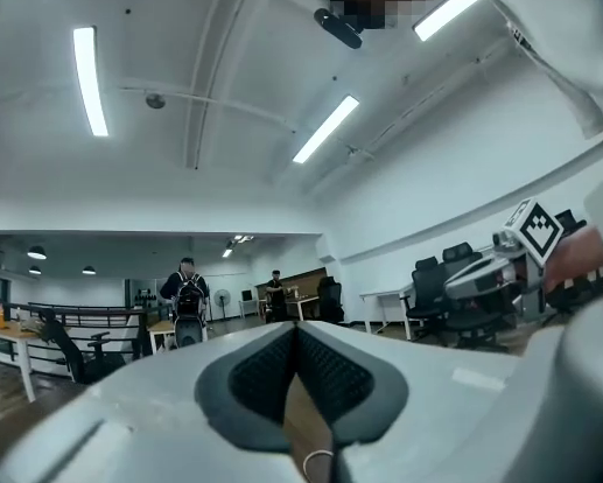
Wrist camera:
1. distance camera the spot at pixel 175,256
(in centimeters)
467.5
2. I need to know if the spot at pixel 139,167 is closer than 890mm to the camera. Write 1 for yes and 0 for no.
0
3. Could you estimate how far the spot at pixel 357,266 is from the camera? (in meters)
3.460
